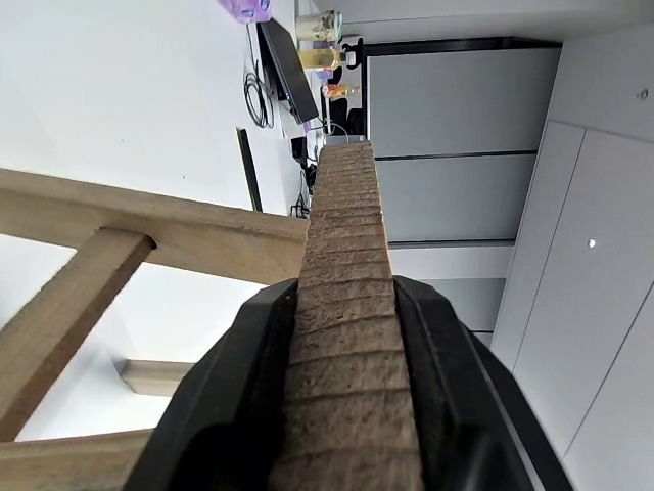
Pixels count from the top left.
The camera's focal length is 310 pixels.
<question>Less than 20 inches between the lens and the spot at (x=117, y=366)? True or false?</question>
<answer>True.</answer>
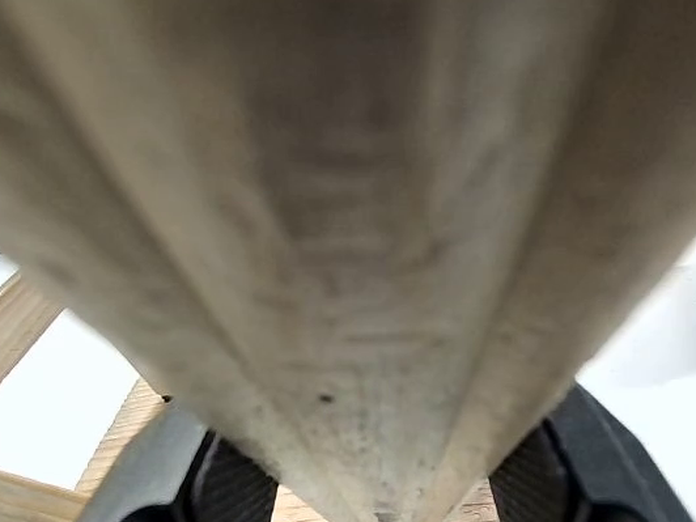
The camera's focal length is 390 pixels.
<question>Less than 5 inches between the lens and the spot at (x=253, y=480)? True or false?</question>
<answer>True.</answer>
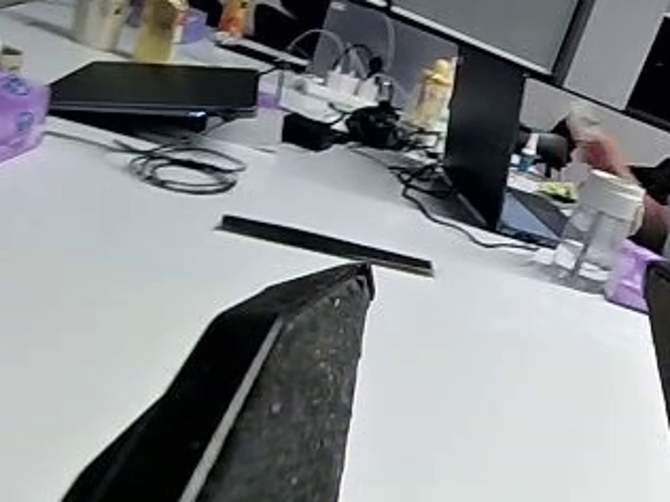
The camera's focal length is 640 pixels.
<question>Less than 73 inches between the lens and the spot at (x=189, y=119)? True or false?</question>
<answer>True.</answer>
